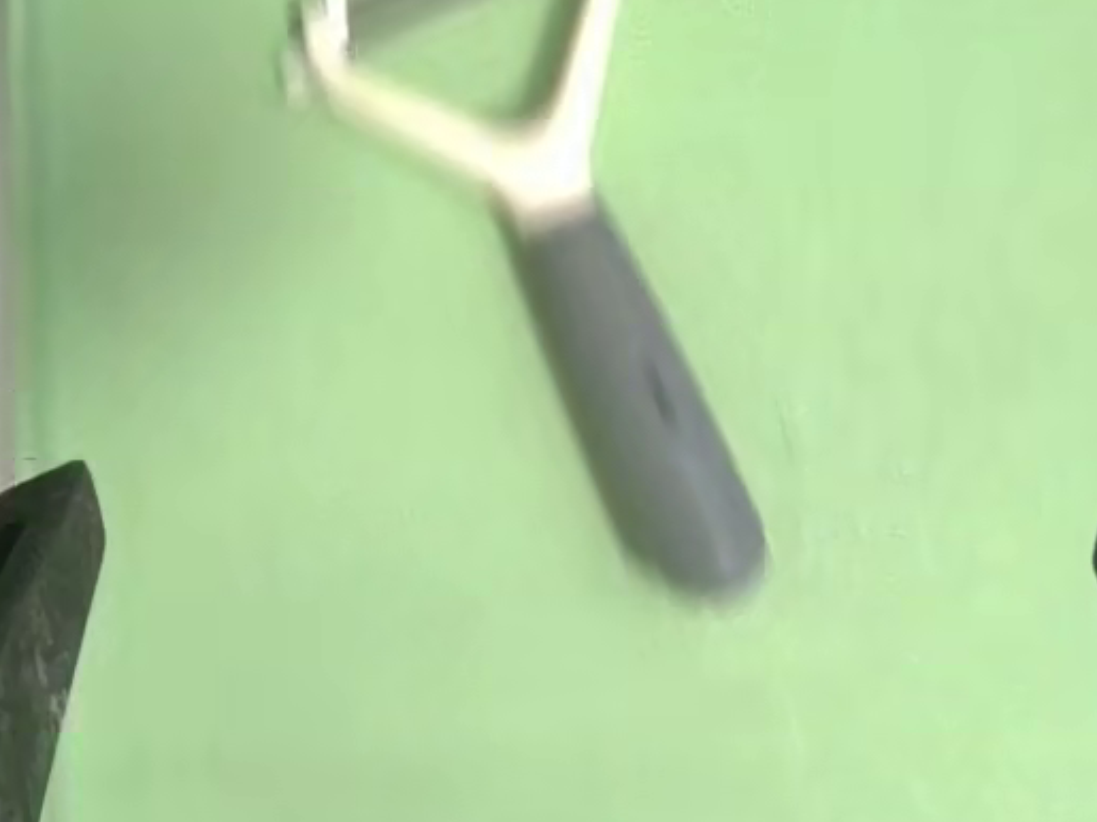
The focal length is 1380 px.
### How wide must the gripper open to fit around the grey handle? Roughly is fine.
Around 1 inch.

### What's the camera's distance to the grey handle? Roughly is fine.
Around 11 inches.

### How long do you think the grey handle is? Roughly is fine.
Around 3 inches.

